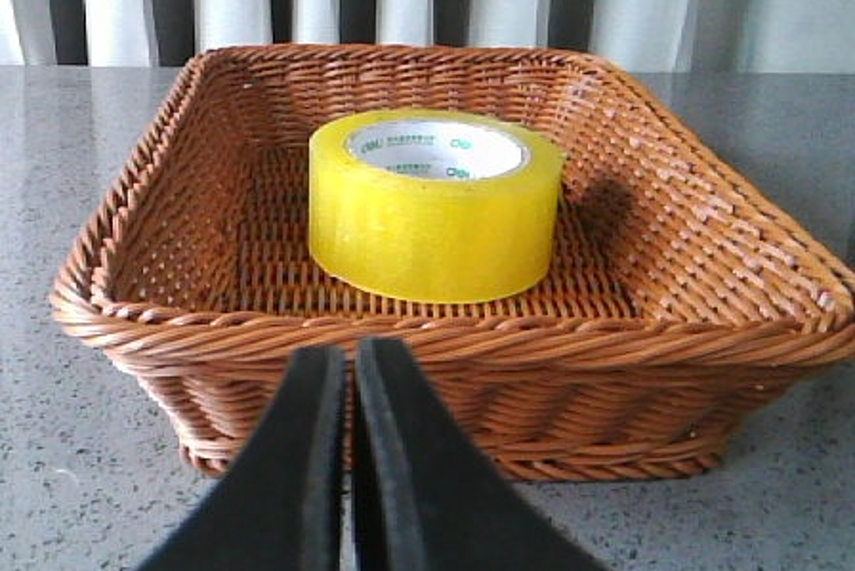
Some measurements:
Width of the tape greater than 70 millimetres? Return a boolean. True
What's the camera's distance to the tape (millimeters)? Around 360 millimetres.
